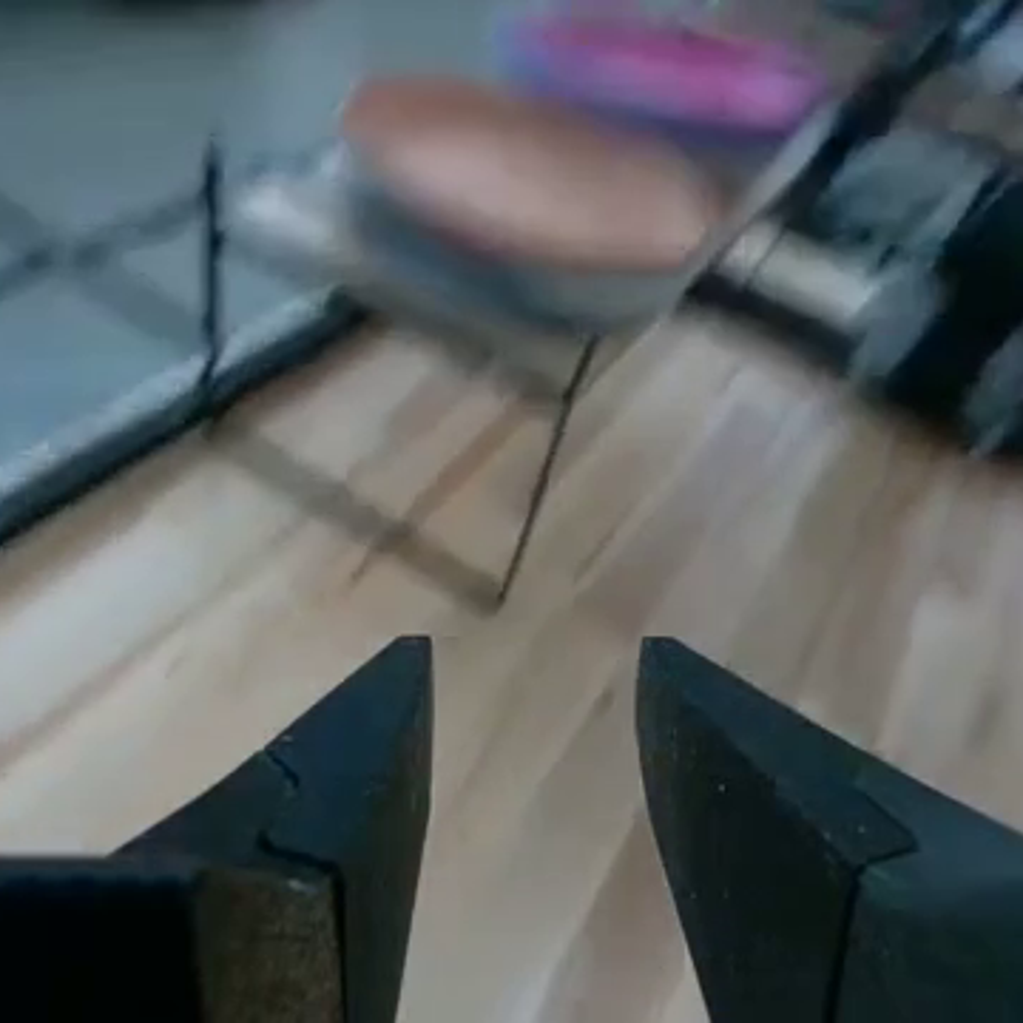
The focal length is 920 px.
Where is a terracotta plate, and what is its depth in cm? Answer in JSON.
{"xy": [549, 188], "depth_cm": 41.8}
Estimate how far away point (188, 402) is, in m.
0.534
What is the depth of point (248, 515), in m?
0.499
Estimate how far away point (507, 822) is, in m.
0.401
